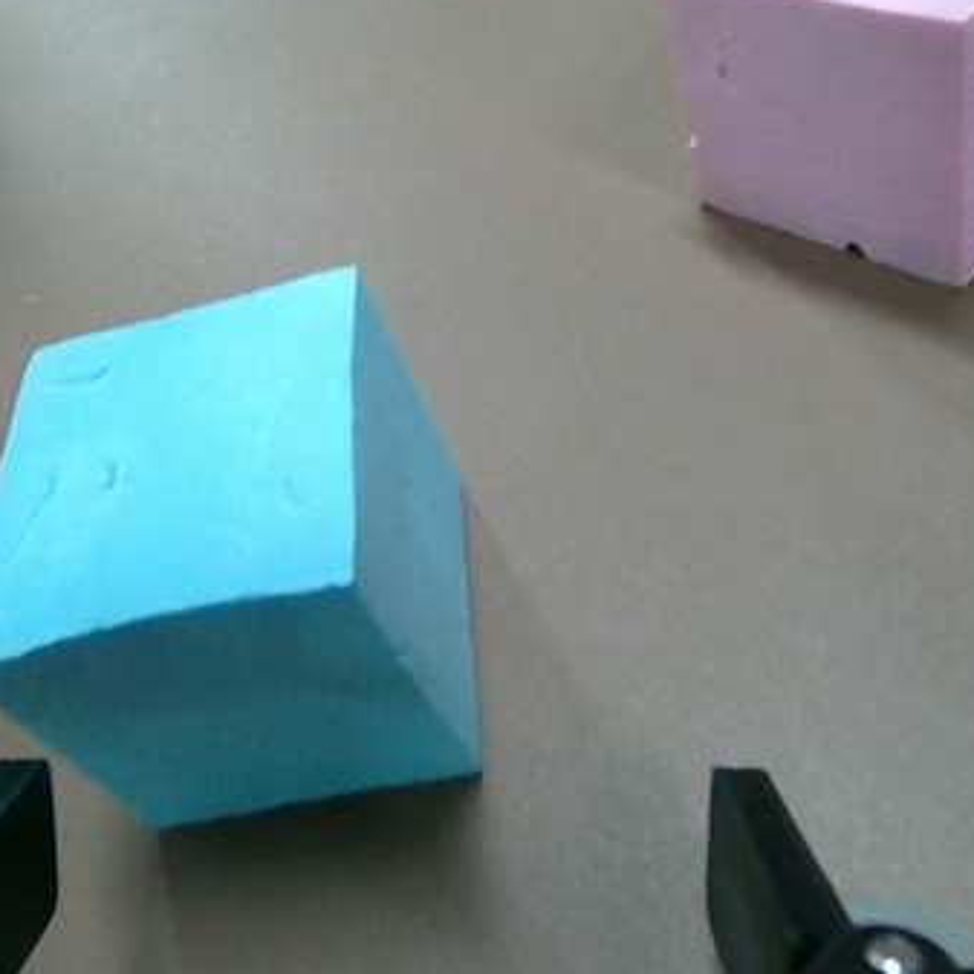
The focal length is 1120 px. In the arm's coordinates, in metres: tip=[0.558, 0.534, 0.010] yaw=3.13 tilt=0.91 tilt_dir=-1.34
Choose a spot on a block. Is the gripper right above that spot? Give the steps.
Block: pixel (894, 15)
Spot straight below the gripper: (435, 841)
Error right in the picture ≈ 0.100 m
Error up in the picture ≈ 0.103 m
Picture right, in the arm's axes = (cos(yaw), sin(yaw)) = (cos(3.13), sin(3.13)) = (-1.000, 0.012)
Picture up, in the arm's axes = (-sin(yaw), cos(yaw)) = (-0.012, -1.000)
Move = error right × picture right + error up × picture up = 0.100 × (-1.000, 0.012) + 0.103 × (-0.012, -1.000) = (-0.101, -0.102) m
Goal = tip + move = (0.558, 0.534) + (-0.101, -0.102) = (0.457, 0.432) m
Length of the move = √((-0.101)² + (-0.102)²) = 0.144 m
Lined up (within 0.02 m)? 0.144 ≥ 0.02, so no
